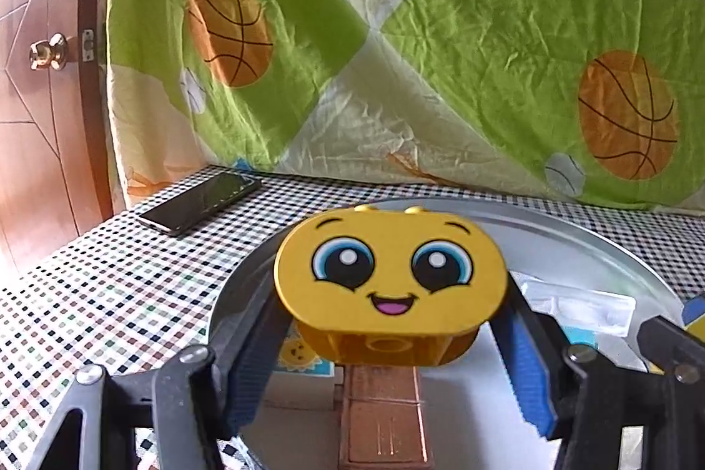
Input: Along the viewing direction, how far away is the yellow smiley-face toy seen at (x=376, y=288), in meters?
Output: 0.094 m
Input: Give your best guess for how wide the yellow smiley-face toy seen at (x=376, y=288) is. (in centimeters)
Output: 6.0 cm
